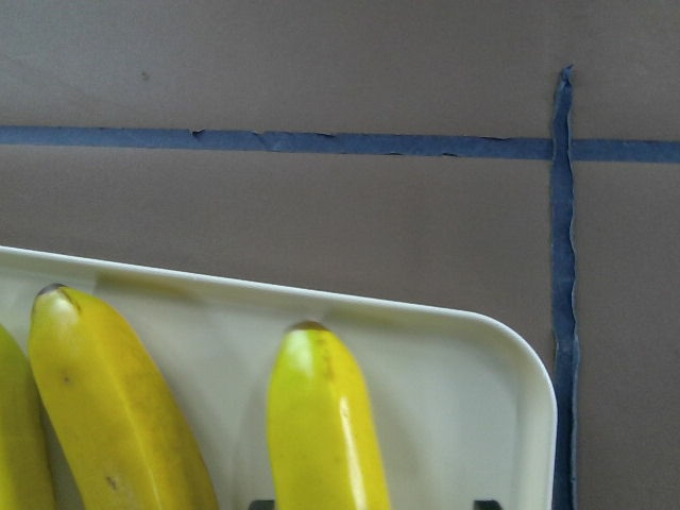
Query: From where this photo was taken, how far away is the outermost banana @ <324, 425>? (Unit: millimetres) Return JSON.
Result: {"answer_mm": 159}
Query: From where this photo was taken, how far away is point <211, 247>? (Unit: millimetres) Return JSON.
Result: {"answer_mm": 220}
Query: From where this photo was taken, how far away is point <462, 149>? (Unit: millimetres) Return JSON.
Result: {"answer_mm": 216}
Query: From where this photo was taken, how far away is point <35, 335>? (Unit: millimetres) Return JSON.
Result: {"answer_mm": 186}
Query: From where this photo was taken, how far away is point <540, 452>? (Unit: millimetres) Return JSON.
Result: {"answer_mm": 179}
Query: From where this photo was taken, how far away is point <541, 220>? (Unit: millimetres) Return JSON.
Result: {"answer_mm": 205}
